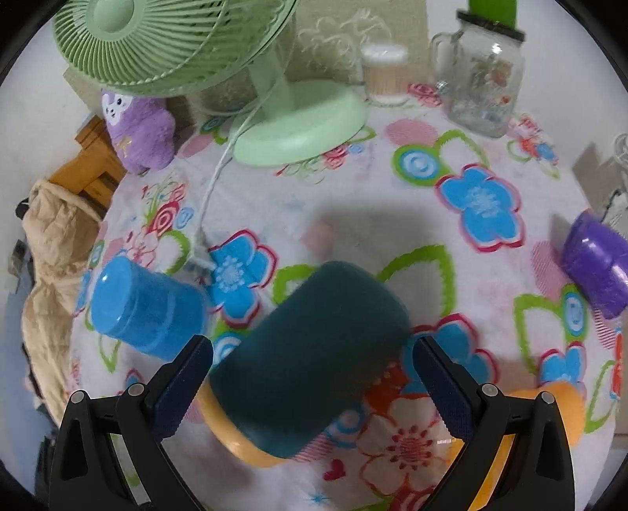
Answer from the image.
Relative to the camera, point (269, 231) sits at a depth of 19.7 centimeters.
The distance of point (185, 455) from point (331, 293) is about 18.5 centimeters.
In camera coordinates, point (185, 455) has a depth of 13.6 centimeters.
